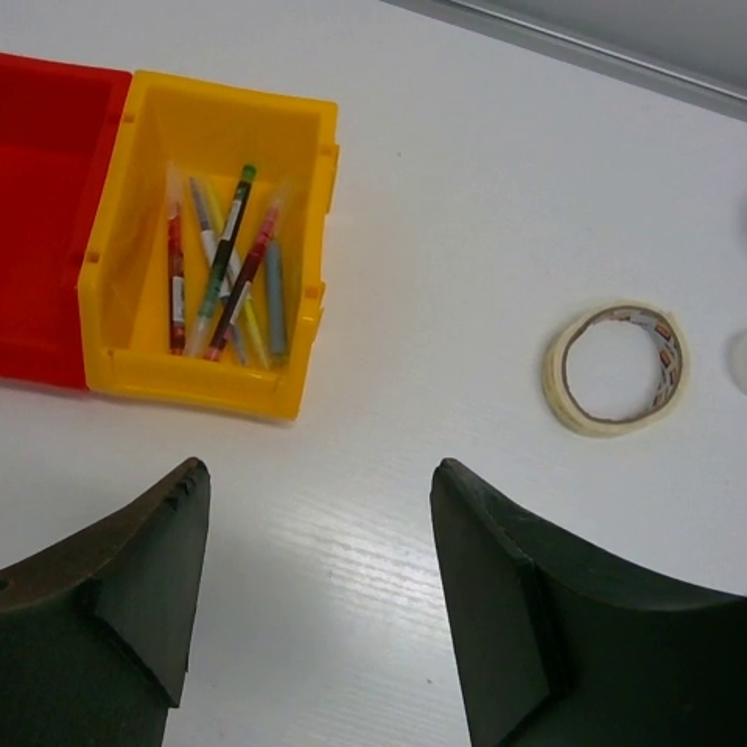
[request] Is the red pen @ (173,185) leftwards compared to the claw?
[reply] Yes.
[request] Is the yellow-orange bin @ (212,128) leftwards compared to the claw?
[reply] Yes.
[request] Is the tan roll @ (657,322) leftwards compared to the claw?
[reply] No.
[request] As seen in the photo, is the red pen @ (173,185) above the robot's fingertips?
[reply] Yes.
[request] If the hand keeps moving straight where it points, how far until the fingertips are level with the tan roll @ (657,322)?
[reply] The tan roll @ (657,322): 0.213 m.
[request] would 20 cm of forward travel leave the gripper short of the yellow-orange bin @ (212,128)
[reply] Yes.
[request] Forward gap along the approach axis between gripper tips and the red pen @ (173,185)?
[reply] Approximately 0.280 m.
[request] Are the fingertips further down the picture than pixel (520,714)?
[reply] No.
